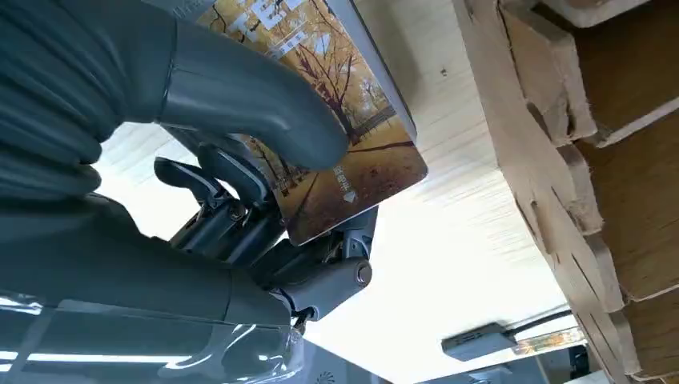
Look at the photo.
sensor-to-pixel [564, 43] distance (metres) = 0.07
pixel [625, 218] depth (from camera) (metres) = 0.11
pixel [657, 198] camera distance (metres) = 0.11
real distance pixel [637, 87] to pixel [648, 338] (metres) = 0.09
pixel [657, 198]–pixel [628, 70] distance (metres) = 0.05
